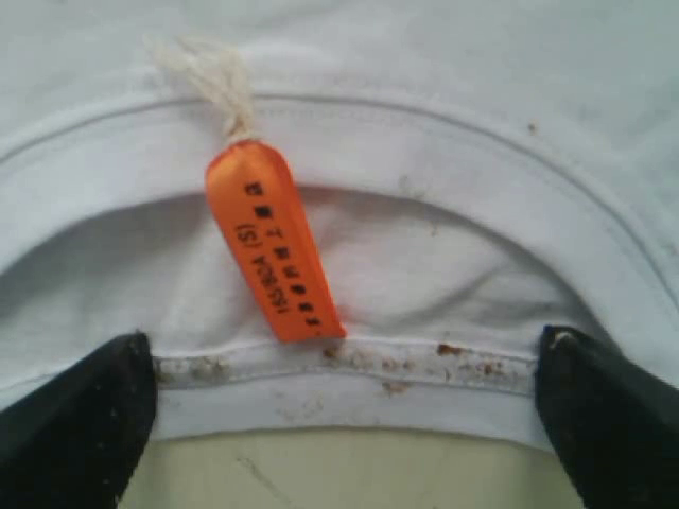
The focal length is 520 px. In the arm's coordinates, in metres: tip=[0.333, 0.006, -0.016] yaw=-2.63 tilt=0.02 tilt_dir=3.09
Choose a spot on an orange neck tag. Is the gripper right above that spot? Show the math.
Orange neck tag: pixel (274, 243)
Where the gripper would land: (344, 361)
Gap right in the picture ≈ -0.014 m
Gap up in the picture ≈ 0.035 m
Picture right, in the arm's axes = (cos(yaw), sin(yaw)) = (cos(-2.63), sin(-2.63)) = (-0.872, -0.490)
Picture up, in the arm's axes = (-sin(yaw), cos(yaw)) = (0.490, -0.872)
Move = gap right * picture right + gap up * picture up = -0.014 * (-0.872, -0.490) + 0.035 * (0.490, -0.872) = (0.029, -0.024) m
New position = tip + move = (0.333, 0.006) + (0.029, -0.024) = (0.362, -0.018) m
Distance to move = sqrt(0.029^2 + (-0.024)^2) = 0.038 m
Lined up (within 0.02 m)? 0.038 >= 0.02, so no
